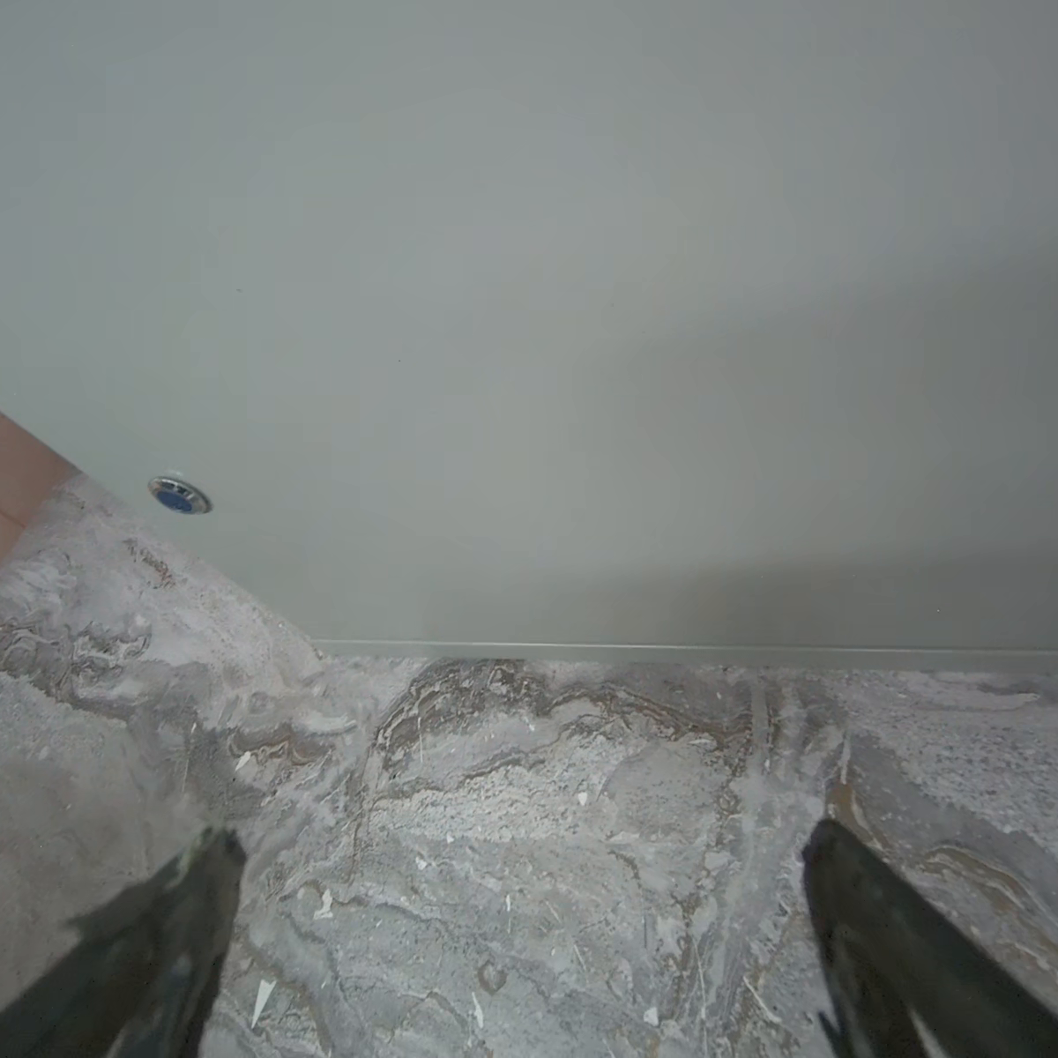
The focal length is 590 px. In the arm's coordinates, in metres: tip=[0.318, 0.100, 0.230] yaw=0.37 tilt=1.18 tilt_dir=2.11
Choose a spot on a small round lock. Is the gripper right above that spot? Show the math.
Small round lock: at (172, 490)
Spot straight below the gripper: (705, 962)
Error right in the picture: about -0.180 m
Error up in the picture: about 0.162 m
Picture right, in the arm's axes = (cos(yaw), sin(yaw)) = (cos(0.37), sin(0.37)) = (0.932, 0.362)
Picture up, in the arm's axes = (-sin(yaw), cos(yaw)) = (-0.362, 0.932)
Move = error right * picture right + error up * picture up = -0.180 * (0.932, 0.362) + 0.162 * (-0.362, 0.932) = (-0.226, 0.086) m
Goal = tip + move = (0.318, 0.100) + (-0.226, 0.086) = (0.092, 0.186) m
Distance to move = sqrt((-0.226)^2 + 0.086^2) = 0.242 m
Lined up (within 0.02 m)? 0.242 >= 0.02, so no
